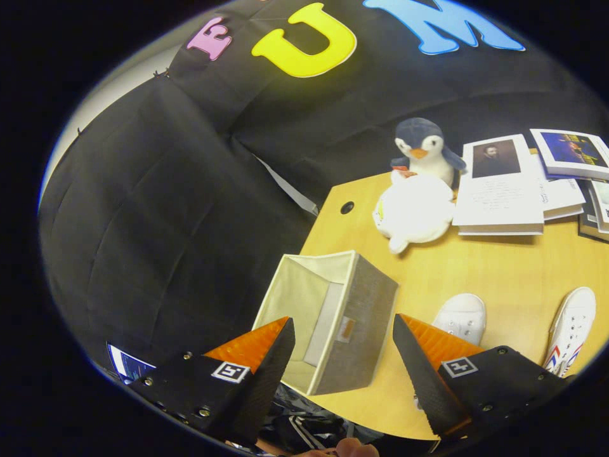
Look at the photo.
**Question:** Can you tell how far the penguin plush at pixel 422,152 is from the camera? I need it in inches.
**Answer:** That's 13.0 inches.

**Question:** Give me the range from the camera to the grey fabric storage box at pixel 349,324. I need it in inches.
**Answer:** Estimated at 9.7 inches.

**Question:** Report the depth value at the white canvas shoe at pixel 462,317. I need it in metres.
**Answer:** About 0.229 metres from the camera.

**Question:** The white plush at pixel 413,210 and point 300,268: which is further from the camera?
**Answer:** I think point 300,268.

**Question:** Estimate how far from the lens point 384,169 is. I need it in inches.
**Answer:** Depth: 27.7 inches.

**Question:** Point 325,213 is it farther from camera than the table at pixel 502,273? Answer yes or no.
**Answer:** Yes

